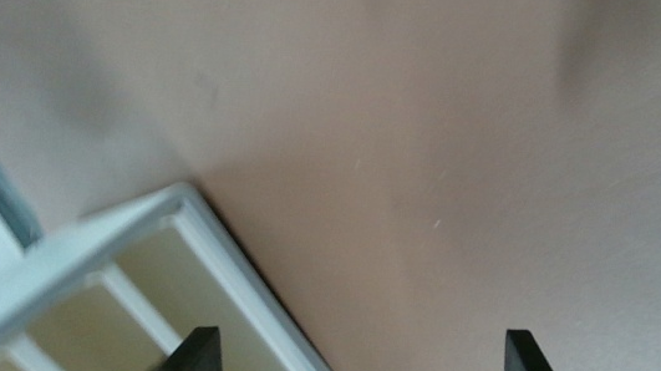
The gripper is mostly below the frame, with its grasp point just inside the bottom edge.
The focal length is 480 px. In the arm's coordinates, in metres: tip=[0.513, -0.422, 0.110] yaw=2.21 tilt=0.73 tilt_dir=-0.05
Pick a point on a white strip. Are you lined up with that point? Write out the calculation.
White strip: pixel (31, 360)
Spot straight below the gripper: (486, 175)
Error right in the image ≈ -0.235 m
Error up in the image ≈ -0.128 m
Image right, in the arm's axes = (cos(yaw), sin(yaw)) = (cos(2.21), sin(2.21)) = (-0.597, 0.803)
Image up, in the arm's axes = (-sin(yaw), cos(yaw)) = (-0.803, -0.597)
Move = error right × image right + error up × image up = -0.235 × (-0.597, 0.803) + (-0.128) × (-0.803, -0.597) = (0.243, -0.112) m
Goal = tip + move = (0.513, -0.422) + (0.243, -0.112) = (0.756, -0.534) m
Distance to move = √(0.243² + (-0.112)²) = 0.268 m
Lined up (within 0.02 m)? 0.268 ≥ 0.02, so no
